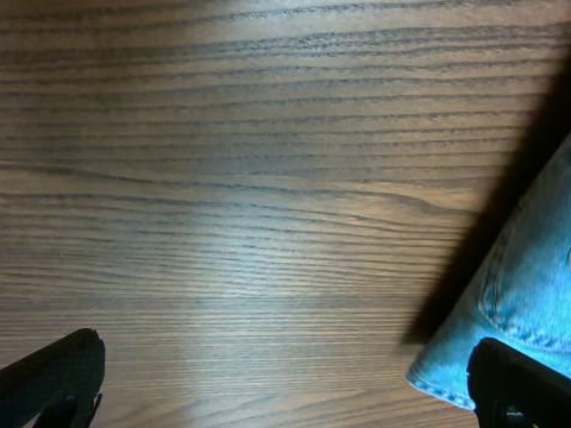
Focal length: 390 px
Check: the denim located at 566,296 lies to the left of the end effector?
1) Yes
2) No
Answer: 2
What forward advance puts the fingertips level with the denim located at 566,296?
1) 11 cm
2) 8 cm
Answer: 2
